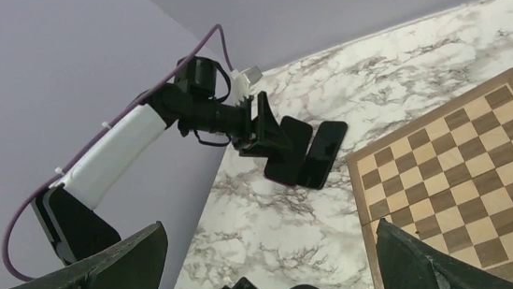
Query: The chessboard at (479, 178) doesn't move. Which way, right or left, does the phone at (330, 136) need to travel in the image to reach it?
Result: Right
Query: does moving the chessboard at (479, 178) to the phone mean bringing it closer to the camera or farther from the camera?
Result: Farther
